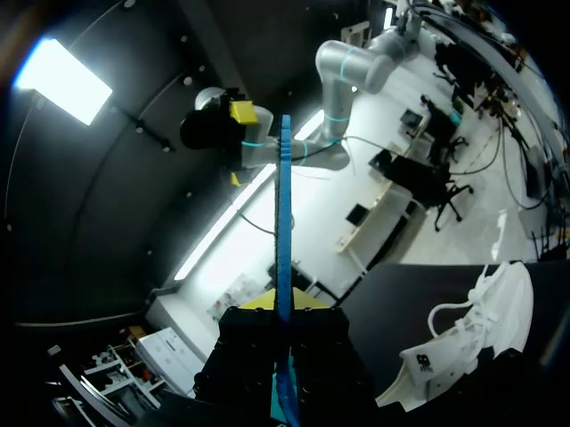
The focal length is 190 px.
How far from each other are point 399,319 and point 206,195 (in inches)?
132.36

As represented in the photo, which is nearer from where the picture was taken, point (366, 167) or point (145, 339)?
point (145, 339)

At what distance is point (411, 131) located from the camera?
3156mm

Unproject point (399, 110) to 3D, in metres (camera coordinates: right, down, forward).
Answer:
(2.701, -2.551, 3.320)

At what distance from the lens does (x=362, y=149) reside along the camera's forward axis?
3279mm

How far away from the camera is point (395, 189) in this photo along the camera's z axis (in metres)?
2.83

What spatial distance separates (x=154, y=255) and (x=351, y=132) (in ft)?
15.51

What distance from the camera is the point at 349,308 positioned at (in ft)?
2.23

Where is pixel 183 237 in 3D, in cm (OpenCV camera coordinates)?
(-188.0, 34.6, 308.7)

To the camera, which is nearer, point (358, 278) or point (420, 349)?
point (420, 349)

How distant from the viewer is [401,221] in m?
2.92

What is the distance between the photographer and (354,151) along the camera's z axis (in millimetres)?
3306

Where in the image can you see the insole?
(282, 214)

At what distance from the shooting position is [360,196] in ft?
10.20

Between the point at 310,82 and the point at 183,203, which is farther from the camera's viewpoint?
the point at 310,82

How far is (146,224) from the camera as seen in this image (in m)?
2.63

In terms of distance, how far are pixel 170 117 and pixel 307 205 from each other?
2.56 metres

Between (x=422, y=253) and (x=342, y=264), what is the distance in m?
1.42
